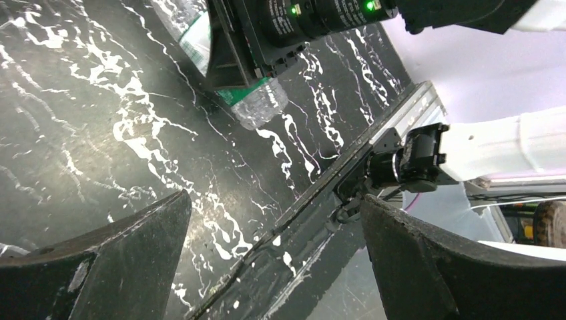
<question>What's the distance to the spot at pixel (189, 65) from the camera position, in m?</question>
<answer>0.361 metres.</answer>
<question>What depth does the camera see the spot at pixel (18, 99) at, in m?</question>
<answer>0.269 metres.</answer>
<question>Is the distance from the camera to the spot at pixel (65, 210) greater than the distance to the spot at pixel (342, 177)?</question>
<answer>No.</answer>
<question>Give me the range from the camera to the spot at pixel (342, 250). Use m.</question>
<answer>0.452 metres.</answer>
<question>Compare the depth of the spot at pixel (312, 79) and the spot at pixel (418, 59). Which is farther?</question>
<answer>The spot at pixel (418, 59).</answer>
